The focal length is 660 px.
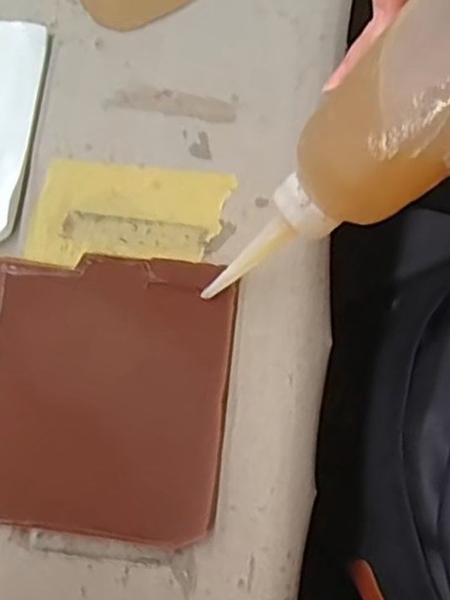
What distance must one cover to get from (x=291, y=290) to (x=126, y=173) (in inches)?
4.12

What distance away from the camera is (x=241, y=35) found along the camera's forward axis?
1.221 feet

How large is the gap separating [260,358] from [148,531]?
0.321ft

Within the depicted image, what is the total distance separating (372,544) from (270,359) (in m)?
0.152

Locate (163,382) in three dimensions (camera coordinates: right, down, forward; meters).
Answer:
(-0.029, 0.040, 0.313)

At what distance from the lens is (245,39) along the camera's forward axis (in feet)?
1.220

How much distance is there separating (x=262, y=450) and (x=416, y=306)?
0.693 feet

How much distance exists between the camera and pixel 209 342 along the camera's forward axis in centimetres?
32.1

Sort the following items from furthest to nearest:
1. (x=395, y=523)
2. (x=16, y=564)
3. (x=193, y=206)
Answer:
1. (x=395, y=523)
2. (x=193, y=206)
3. (x=16, y=564)

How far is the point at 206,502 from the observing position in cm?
29.8

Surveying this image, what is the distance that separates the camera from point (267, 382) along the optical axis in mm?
319

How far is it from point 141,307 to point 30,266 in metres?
0.060

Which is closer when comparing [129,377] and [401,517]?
[129,377]

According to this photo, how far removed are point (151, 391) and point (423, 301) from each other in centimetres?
24.1

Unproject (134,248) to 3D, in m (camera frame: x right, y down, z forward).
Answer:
(-0.046, -0.026, 0.336)

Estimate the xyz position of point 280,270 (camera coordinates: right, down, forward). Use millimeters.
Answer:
(27, -14, 335)

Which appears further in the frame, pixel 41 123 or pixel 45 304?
pixel 41 123

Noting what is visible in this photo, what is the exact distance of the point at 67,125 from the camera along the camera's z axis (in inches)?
13.86

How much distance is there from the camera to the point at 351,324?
47.7 cm

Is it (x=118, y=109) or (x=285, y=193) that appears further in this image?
(x=118, y=109)

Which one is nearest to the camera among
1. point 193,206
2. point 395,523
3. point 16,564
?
point 16,564

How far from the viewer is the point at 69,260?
331 mm

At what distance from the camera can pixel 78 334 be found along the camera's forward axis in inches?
12.40
